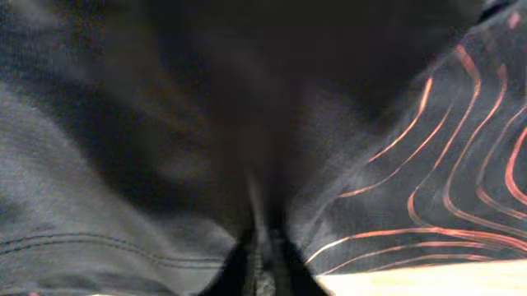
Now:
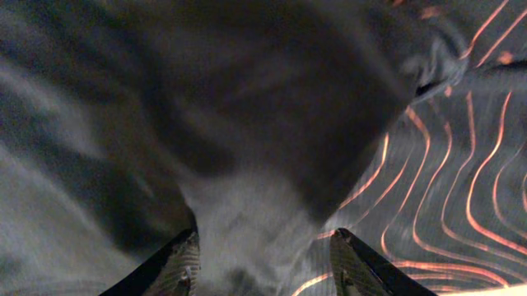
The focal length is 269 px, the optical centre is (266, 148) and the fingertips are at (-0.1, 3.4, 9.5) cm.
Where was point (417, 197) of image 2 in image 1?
[454, 154]
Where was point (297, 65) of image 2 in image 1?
out of view
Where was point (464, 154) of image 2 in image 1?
[516, 106]
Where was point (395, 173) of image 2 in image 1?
[434, 123]
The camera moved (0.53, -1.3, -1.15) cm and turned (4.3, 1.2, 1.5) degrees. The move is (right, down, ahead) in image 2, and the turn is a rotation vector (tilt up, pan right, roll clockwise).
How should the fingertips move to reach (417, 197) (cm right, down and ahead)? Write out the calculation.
Same point in image 1: (454, 154)
Lens distortion: small
With the camera's turn undone = (454, 154) rotated by (-4.3, -1.2, -1.5) degrees = (447, 169)
Shift in x = 447 - 417 = 30 px
Pixels from centre = 447 - 266 = 181 px
Depth = (focal length · move right - pixels from centre · move ahead) / shift = (269 · 0.53 - 181 · (-1.15)) / 30 = (142.57 - (-208.15)) / 30 = 350.72 / 30 = 11.7 cm
Right of the camera = (x - centre x) · depth / focal length = (417 - 266) · 11.7 / 269 = 6.6 cm
Down from the camera = (y - centre y) · depth / focal length = (197 - 148) · 11.7 / 269 = 2.1 cm
Offset = (right, down, depth) - fingertips = (6.6, 2.1, 11.7) - (-0.1, 3.4, 9.5) = (6.7, -1.3, 2.2) cm
If I closed now, would that point be between the fingertips? no
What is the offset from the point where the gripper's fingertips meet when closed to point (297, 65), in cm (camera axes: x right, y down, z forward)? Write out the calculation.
Same point in image 1: out of view, so can't triangulate
Estimated depth ≈ 8.5 cm
Right of the camera = (x - centre x) · depth / focal length = (297 - 266) · 8.5 / 269 = 1.0 cm
Down from the camera = (y - centre y) · depth / focal length = (65 - 148) · 8.5 / 269 = -2.6 cm
Offset = (right, down, depth) - fingertips = (1.0, -2.6, 8.5) - (-0.1, 3.4, 9.5) = (1.1, -6.0, -1.0) cm
If I closed now, would that point be between the fingertips? no
